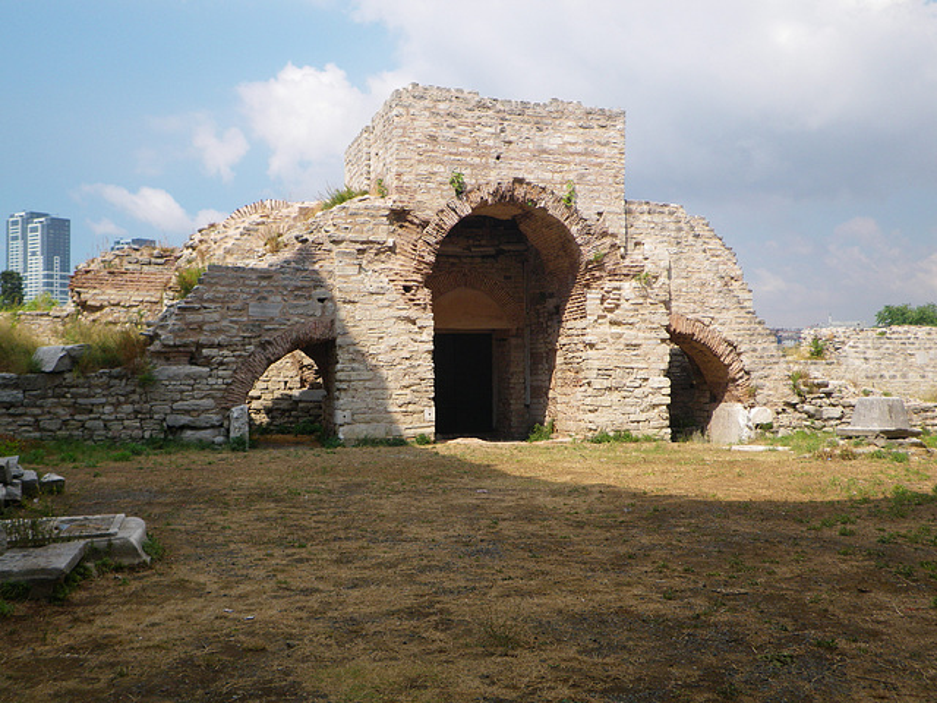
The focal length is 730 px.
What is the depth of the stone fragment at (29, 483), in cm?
675.8
